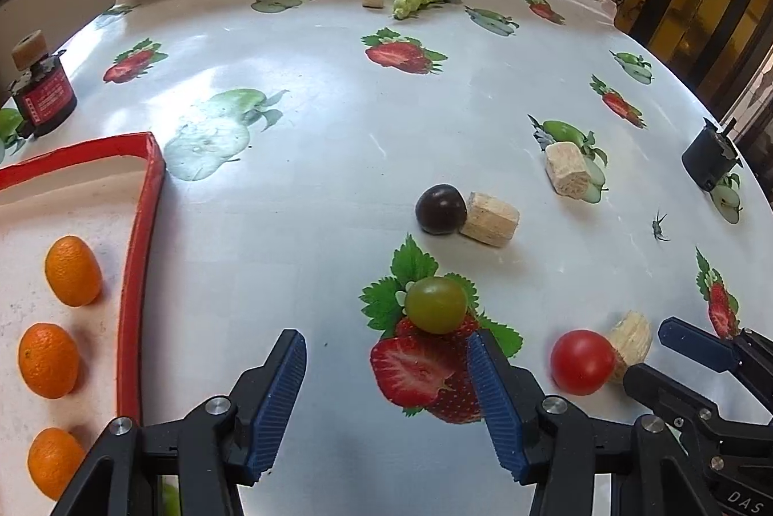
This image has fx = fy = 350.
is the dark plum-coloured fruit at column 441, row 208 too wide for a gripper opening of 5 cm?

No.

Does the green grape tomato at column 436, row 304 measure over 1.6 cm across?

Yes.

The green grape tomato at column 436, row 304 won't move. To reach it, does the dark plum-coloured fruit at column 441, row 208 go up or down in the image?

Down.

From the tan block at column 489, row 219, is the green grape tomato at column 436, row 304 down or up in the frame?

Down.

